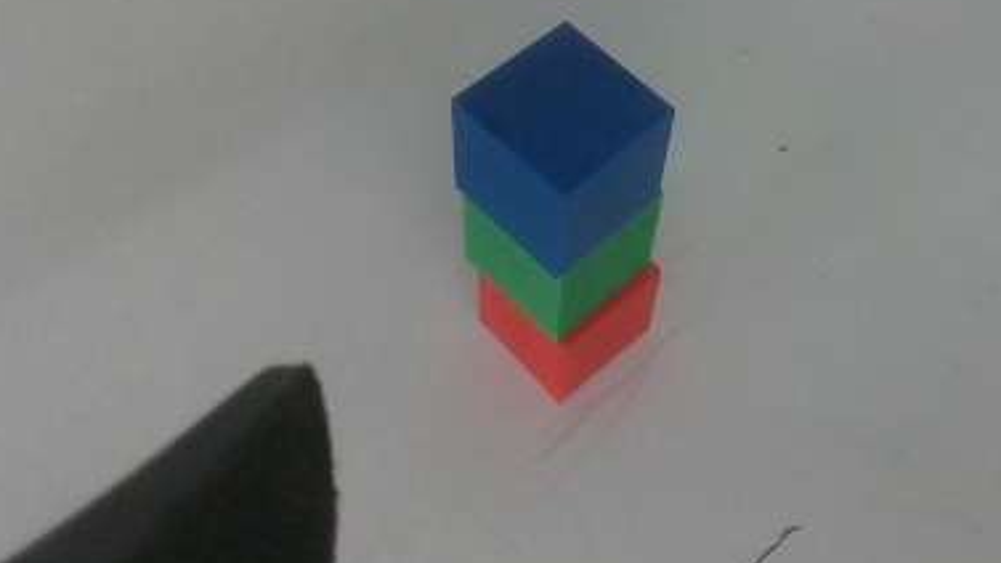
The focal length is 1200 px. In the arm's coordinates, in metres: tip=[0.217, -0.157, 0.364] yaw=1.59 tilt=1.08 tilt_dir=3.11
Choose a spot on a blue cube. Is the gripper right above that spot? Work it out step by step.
Blue cube: pixel (561, 123)
Where the gripper would land: below the image
Offset right in the image ≈ -0.022 m
Offset up in the image ≈ 0.194 m
Image right, in the arm's axes = (cos(yaw), sin(yaw)) = (cos(1.59), sin(1.59)) = (-0.019, 1.000)
Image up, in the arm's axes = (-sin(yaw), cos(yaw)) = (-1.000, -0.019)
Move = offset right × image right + offset up × image up = -0.022 × (-0.019, 1.000) + 0.194 × (-1.000, -0.019) = (-0.194, -0.026) m
New position = tip + move = (0.217, -0.157) + (-0.194, -0.026) = (0.023, -0.183) m
Distance to move = √((-0.194)² + (-0.026)²) = 0.196 m
Lined up (within 0.02 m)? 0.196 ≥ 0.02, so no
